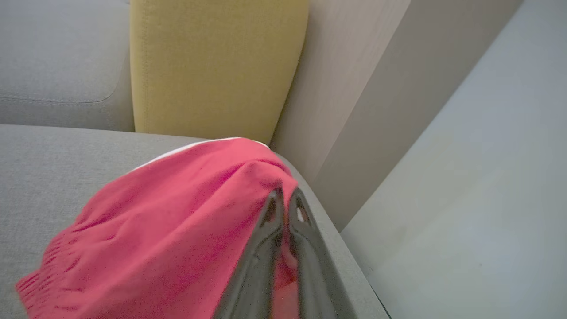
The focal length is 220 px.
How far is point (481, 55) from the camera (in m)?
0.361
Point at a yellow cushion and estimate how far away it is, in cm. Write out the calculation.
Position in the image: (213, 66)
Endpoints: (130, 72), (295, 72)
Size in the image = 295 - 130 = 165 px
Actual size: about 30.2 cm
Distance = focal length * actual size / size in the image = 220 * 30.2 / 165 = 40.3 cm
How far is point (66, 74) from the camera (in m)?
0.413
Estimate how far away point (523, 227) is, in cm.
32.0
